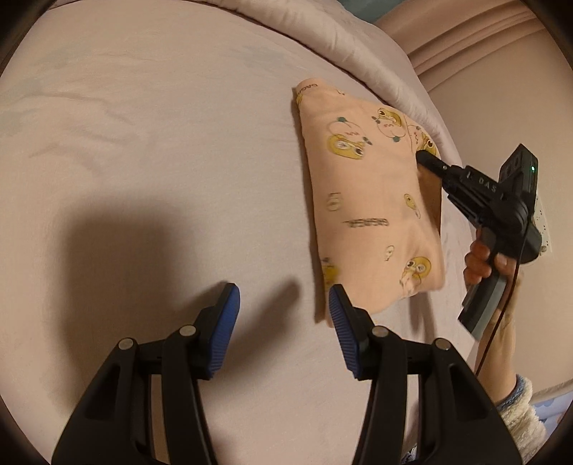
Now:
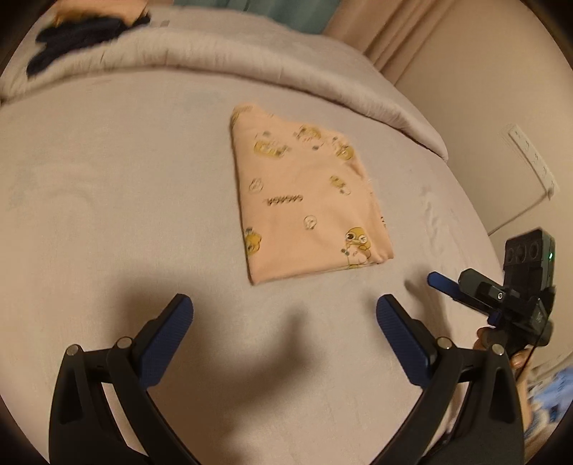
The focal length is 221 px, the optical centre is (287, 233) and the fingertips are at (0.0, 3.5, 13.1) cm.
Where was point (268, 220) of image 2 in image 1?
[348, 249]
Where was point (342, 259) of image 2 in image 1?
[400, 290]
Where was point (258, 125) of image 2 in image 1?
[329, 107]
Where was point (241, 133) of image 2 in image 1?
[309, 121]
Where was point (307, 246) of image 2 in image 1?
[382, 282]
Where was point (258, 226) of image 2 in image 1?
[337, 257]
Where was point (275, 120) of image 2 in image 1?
[349, 100]
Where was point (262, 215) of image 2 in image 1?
[341, 242]
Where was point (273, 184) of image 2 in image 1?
[353, 201]
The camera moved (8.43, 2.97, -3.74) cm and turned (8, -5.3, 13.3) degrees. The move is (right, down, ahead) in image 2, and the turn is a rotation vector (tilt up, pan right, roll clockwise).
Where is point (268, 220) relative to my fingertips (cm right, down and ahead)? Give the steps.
Match in image 1: (348, 249)
Lens distortion: small
Without the rotation = (348, 249) rotated by (-8, 5.3, -13.3) degrees = (378, 264)
Disparity in x = 378 - 268 = 110 px
Pixels from centre = 378 - 287 = 91 px
Depth = (focal length * move right - pixels from centre * move ahead) / disparity = (221 * 8.43 - 91 * (-3.74)) / 110 = (1863.03 - (-340.34)) / 110 = 2203.37 / 110 = 20.0 cm
Right of the camera = (x - centre x) * depth / focal length = (268 - 287) * 20.0 / 221 = -1.7 cm
Down from the camera = (y - centre y) * depth / focal length = (220 - 233) * 20.0 / 221 = -1.2 cm
From the fingertips = (right, down, depth) - fingertips = (-1.7, -1.2, 20.0) - (0.0, 3.5, 13.1) = (-1.7, -4.7, 6.9) cm
Between the fingers? no
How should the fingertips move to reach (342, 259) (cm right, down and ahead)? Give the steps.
Match in image 1: (400, 290)
Lens distortion: too large to triangulate
Depth: about 20.6 cm
Right of the camera = (x - centre x) * depth / focal length = (342 - 287) * 20.6 / 221 = 5.1 cm
Down from the camera = (y - centre y) * depth / focal length = (259 - 233) * 20.6 / 221 = 2.4 cm
From the fingertips = (right, down, depth) - fingertips = (5.1, 2.4, 20.6) - (0.0, 3.5, 13.1) = (5.1, -1.1, 7.5) cm
Between the fingers? no
